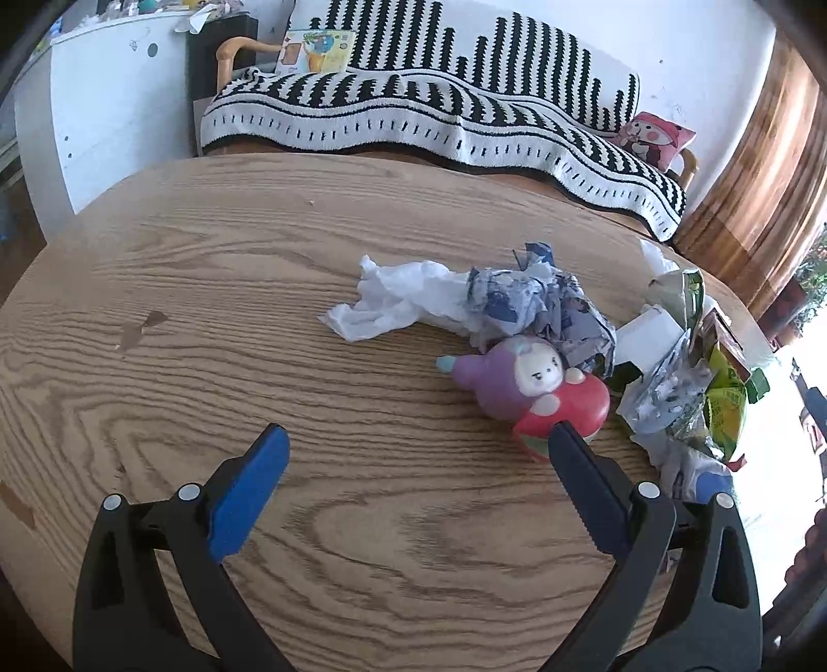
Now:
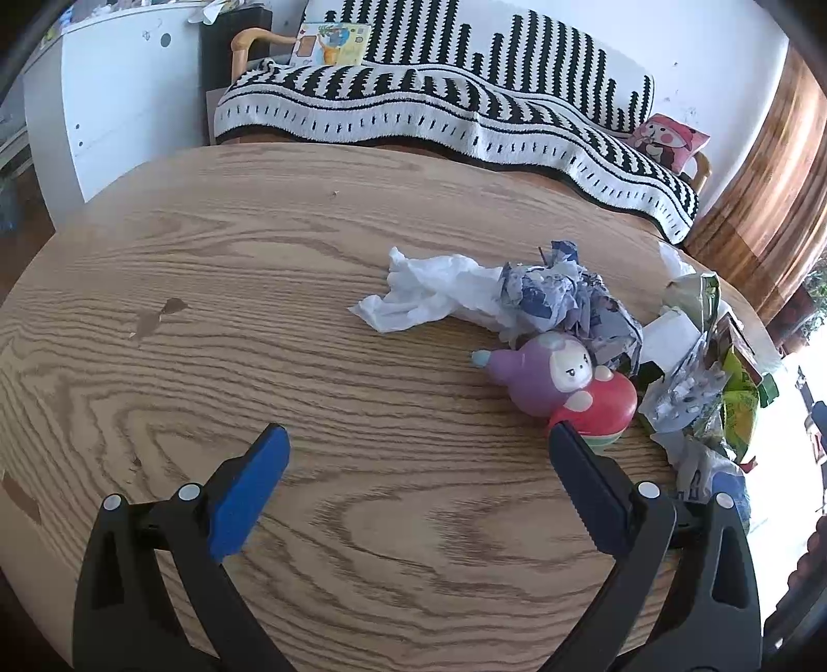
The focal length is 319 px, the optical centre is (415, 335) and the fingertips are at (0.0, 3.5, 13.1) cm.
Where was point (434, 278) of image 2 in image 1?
[401, 285]
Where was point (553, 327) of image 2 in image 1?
[521, 331]
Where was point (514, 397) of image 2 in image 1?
[480, 402]
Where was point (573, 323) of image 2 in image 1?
[543, 326]
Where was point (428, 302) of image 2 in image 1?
[394, 309]
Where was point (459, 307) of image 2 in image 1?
[425, 314]
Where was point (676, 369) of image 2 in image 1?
[656, 369]
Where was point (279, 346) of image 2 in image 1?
[251, 356]
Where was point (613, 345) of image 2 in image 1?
[584, 347]
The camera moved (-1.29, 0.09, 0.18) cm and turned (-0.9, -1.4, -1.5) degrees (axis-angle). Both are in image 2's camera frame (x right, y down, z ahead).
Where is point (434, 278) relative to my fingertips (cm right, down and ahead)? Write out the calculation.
In image 1: (401, 285)
Lens distortion: small
With the camera's turn undone = (401, 285) rotated by (0.9, 1.4, 1.5) degrees = (410, 280)
Shift in x = 410 − 434 = -24 px
Pixels from centre = 410 − 415 = -5 px
Depth = (focal length × move right − pixels from centre × move ahead) / shift = (319 × (-1.29) − (-5) × 0.18) / (-24) = (-411.51 − (-0.9)) / (-24) = -410.61 / (-24) = 17.1 cm
Right of the camera = (x − centre x) × depth / focal length = (434 − 415) × 17.1 / 319 = 1.0 cm
Down from the camera = (y − centre y) × depth / focal length = (278 − 335) × 17.1 / 319 = -3.1 cm
From the fingertips = (right, down, depth) − fingertips = (1.0, -3.1, 17.1) − (0.0, 3.5, 13.1) = (1.0, -6.6, 4.0) cm
If I closed now, would that point be between the fingertips? no
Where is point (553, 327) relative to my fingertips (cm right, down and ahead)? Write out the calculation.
In image 1: (521, 331)
Lens distortion: too large to triangulate
Estimated depth ≈ 15.0 cm
Right of the camera ≈ 7.0 cm
Down from the camera ≈ -0.4 cm
From the fingertips = (right, down, depth) − fingertips = (7.0, -0.4, 15.0) − (0.0, 3.5, 13.1) = (7.0, -3.9, 1.9) cm
If I closed now, would that point be between the fingertips? no
